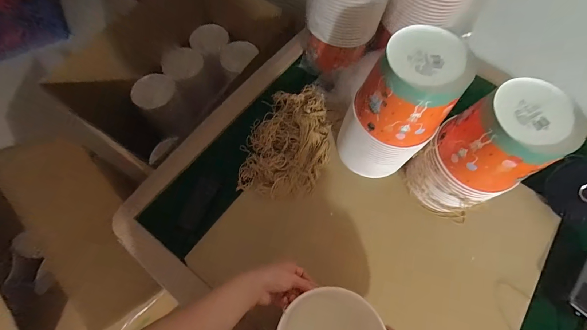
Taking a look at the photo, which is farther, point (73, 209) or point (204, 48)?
point (204, 48)

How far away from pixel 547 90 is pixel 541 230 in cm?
33.9

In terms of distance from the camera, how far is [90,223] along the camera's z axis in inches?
35.65

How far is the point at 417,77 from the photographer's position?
401 mm

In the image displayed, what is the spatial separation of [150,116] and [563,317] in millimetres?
1254

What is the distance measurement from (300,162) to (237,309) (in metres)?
0.317

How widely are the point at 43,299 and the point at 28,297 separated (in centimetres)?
3.6

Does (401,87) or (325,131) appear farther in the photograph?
(325,131)

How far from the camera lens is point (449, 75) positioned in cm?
40.1

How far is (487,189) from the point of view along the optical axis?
0.482 meters

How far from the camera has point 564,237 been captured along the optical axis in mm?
595

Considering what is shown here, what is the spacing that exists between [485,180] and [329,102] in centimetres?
38.4

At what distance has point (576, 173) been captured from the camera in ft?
1.908

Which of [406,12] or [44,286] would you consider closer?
[406,12]

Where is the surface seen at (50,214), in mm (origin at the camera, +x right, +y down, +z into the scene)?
(-705, 143, 815)

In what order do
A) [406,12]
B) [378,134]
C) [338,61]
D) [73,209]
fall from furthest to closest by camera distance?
[73,209]
[338,61]
[406,12]
[378,134]

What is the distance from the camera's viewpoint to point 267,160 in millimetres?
604

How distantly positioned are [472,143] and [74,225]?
107.7 cm

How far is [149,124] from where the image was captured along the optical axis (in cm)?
105.4

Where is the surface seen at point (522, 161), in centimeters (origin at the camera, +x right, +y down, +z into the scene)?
(33.7, -0.6, 41.2)

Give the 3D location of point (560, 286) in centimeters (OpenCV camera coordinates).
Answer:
(54.3, 24.8, 57.0)

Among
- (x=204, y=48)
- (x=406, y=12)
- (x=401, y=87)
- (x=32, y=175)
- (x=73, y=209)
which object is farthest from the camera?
(x=204, y=48)

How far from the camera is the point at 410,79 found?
40.0 centimetres
